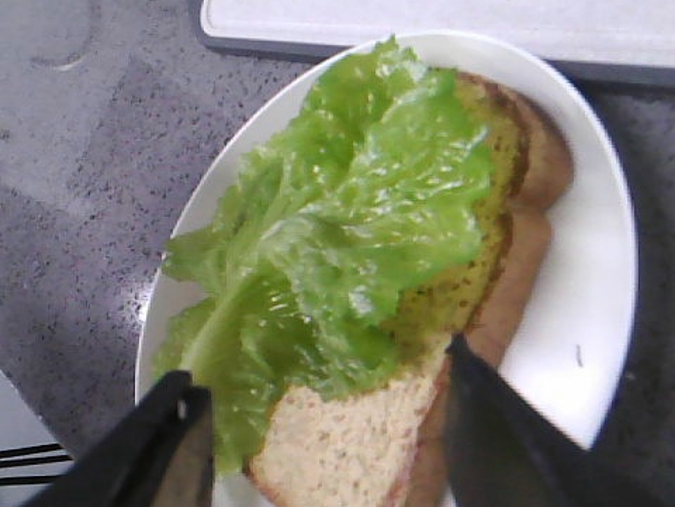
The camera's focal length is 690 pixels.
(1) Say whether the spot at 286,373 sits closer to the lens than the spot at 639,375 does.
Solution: no
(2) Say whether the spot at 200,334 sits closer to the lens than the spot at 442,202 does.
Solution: no
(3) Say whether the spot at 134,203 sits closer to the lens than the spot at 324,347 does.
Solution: no
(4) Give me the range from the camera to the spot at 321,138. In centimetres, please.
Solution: 21.3
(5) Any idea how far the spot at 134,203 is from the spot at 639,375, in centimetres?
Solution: 25.8
